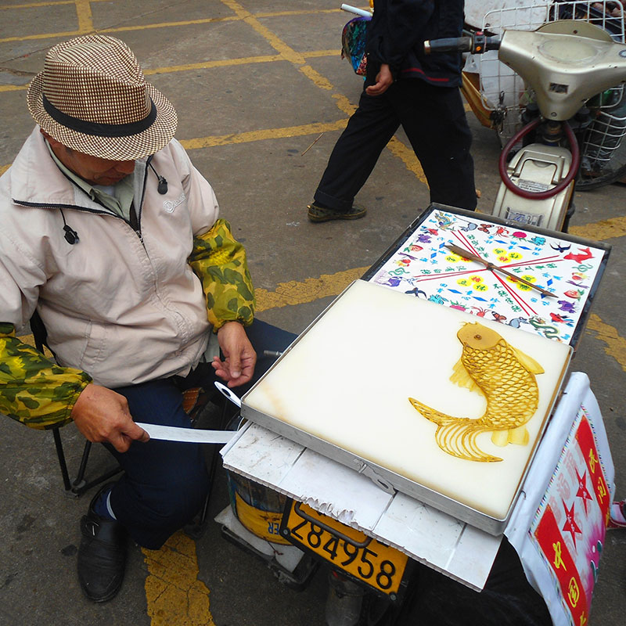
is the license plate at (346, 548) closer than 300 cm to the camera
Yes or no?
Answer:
yes
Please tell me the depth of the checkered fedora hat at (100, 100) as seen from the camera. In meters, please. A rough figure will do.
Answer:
1.52
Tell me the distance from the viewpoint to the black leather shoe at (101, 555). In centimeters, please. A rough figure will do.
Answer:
184
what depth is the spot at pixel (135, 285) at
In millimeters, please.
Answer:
1687
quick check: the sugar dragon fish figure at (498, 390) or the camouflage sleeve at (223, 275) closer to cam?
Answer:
sugar dragon fish figure
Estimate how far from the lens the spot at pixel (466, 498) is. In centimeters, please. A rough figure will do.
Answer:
129
